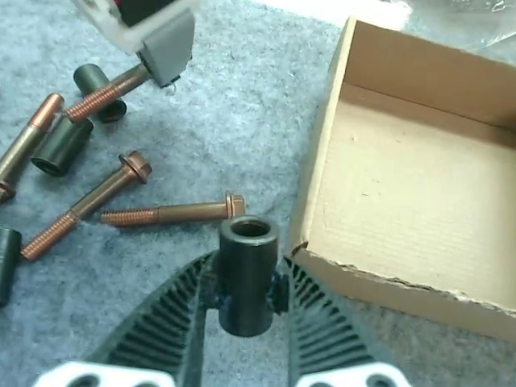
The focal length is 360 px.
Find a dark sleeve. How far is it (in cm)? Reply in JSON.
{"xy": [248, 247], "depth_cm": 10.6}
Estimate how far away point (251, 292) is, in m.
0.112
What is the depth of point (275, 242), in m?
0.110
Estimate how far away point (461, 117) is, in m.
0.263
